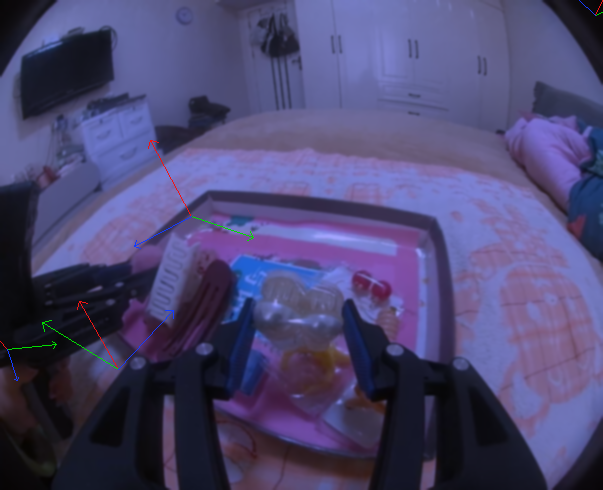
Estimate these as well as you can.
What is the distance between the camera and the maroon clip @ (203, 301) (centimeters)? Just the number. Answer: 18.1
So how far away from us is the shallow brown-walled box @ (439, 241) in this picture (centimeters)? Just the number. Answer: 19.6
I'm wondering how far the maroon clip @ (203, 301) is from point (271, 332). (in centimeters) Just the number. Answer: 10.6
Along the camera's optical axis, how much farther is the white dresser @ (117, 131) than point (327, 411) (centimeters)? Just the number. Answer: 85.3
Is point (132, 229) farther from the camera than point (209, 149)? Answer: No.
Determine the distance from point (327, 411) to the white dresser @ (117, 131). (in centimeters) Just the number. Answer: 166.3
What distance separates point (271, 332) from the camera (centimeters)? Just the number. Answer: 10.1
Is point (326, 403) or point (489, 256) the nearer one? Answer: point (326, 403)
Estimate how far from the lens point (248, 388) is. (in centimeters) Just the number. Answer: 12.5
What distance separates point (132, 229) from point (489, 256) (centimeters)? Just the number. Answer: 52.6
